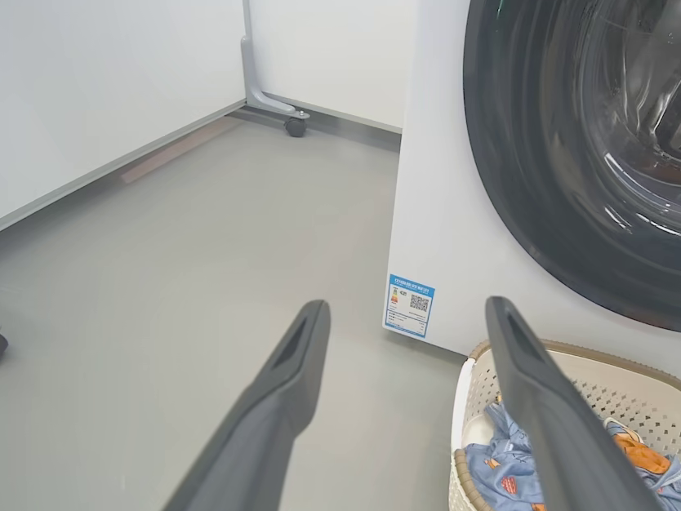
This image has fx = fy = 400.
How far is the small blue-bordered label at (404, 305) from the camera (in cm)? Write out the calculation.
True size ≈ 5.9 cm
Opposite edges: (386, 302), (429, 311)
Size in the image = √((429 − 386)² + (311 − 302)²) = 44 px
Depth = focal length × true size ÷ size in the image = 400 × 5.9 ÷ 44 = 53.6 cm
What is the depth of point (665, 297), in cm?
38.9
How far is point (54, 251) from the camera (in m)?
0.678
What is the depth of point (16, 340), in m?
0.541
